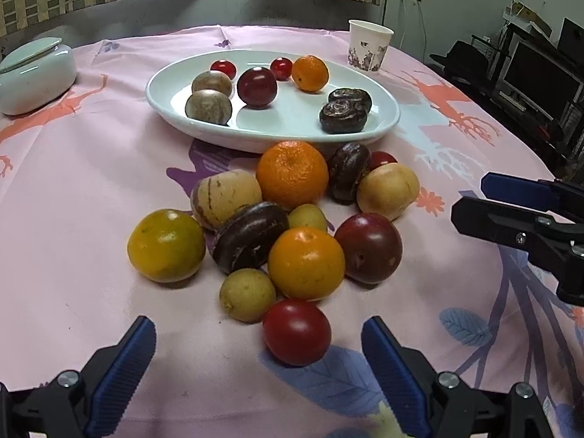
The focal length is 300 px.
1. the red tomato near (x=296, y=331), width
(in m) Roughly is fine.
It's about 0.03m across.
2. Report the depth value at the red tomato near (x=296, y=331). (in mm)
122mm, roughly.
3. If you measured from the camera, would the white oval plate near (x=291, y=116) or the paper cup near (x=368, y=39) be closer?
Should be the white oval plate.
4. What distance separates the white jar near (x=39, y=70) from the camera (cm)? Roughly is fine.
Approximately 26cm.
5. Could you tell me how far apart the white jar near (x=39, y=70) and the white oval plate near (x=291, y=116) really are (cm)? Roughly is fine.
About 34cm, straight-line.
